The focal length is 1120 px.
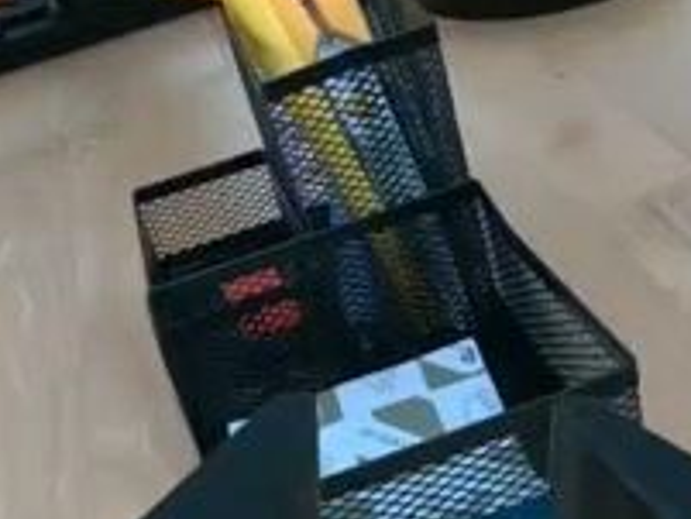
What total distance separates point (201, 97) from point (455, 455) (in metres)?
0.36

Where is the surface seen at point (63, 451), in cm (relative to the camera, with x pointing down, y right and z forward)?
(6.2, -9.1, 35.4)

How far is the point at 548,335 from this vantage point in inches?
12.40

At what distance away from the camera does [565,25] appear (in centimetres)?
54.8

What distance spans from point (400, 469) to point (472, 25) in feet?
1.19

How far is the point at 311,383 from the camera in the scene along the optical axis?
0.34 meters

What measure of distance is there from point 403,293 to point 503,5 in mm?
266

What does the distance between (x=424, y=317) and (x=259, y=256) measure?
56 millimetres

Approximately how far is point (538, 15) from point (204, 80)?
0.18 metres

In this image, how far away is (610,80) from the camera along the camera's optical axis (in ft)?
1.60

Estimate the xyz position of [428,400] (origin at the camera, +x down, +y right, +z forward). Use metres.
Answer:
(0.040, 0.023, 0.315)

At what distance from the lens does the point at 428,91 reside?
315 millimetres

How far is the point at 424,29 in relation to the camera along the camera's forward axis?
30.5cm

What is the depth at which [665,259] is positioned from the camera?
1.204 ft

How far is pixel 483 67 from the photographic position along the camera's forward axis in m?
0.53

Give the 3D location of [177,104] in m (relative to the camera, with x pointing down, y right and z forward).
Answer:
(-0.082, -0.090, 0.586)

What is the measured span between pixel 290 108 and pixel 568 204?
0.14 metres

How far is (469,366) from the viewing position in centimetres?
31.9
